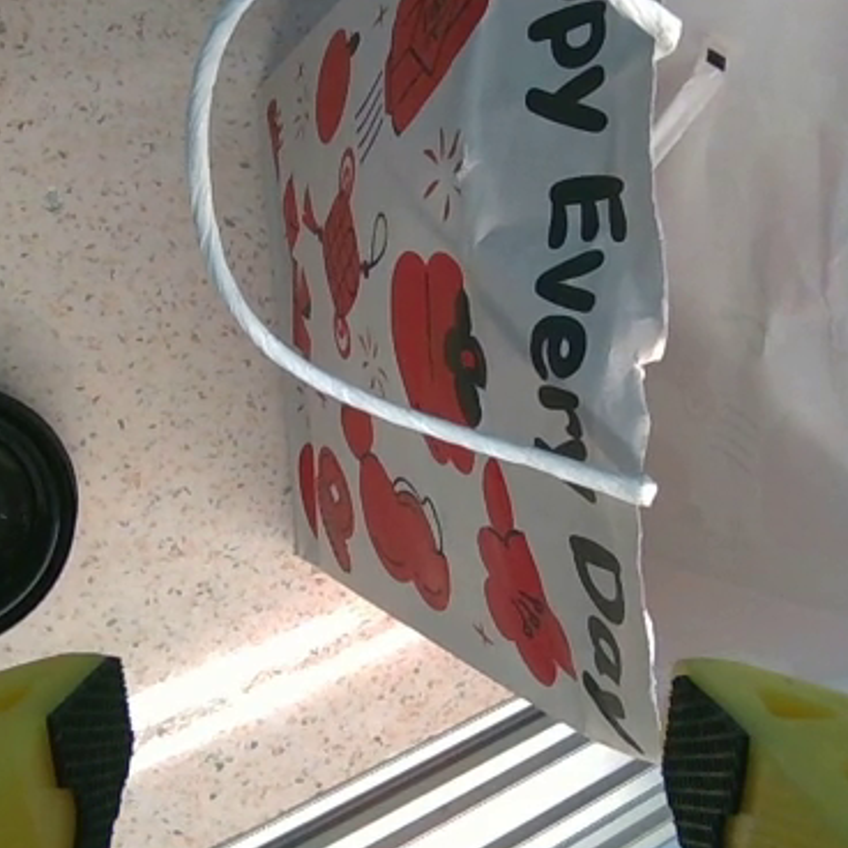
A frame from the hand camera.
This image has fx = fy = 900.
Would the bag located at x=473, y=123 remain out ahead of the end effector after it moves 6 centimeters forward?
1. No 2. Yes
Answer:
2
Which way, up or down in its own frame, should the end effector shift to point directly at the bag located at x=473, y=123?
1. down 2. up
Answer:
2
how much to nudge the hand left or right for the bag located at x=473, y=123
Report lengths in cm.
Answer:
1.7 centimeters to the right
